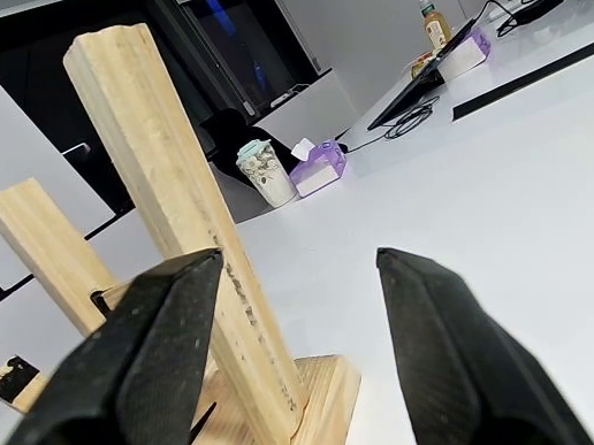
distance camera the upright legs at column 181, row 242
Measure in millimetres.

160 mm.

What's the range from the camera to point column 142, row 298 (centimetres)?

7.2 cm.

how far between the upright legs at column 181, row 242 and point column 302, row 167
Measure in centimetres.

58.2 cm.

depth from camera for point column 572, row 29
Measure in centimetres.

59.5 cm.

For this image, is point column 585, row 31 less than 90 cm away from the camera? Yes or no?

Yes.

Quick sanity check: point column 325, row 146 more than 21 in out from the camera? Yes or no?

Yes.

